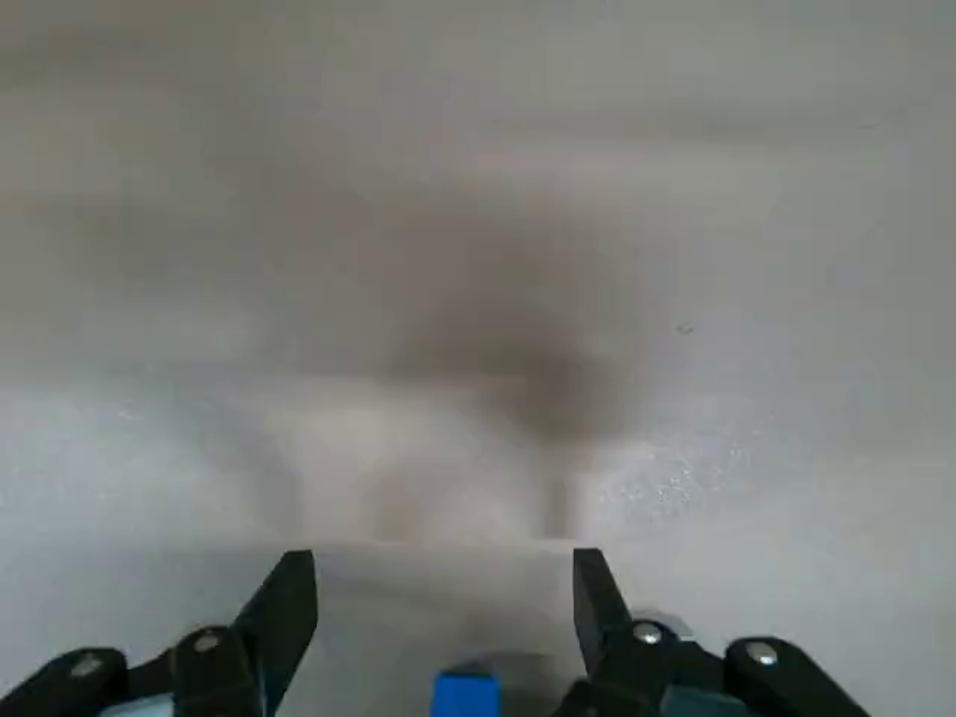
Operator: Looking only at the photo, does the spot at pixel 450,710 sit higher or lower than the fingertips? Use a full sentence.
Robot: In the photo, the spot at pixel 450,710 appears lower than the fingertips.
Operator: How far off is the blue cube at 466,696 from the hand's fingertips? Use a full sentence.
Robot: From the end effector fingertips to the blue cube at 466,696 it is 4.4cm.
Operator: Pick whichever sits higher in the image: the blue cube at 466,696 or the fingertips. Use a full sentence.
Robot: In the image, the fingertips appear higher than the blue cube at 466,696.
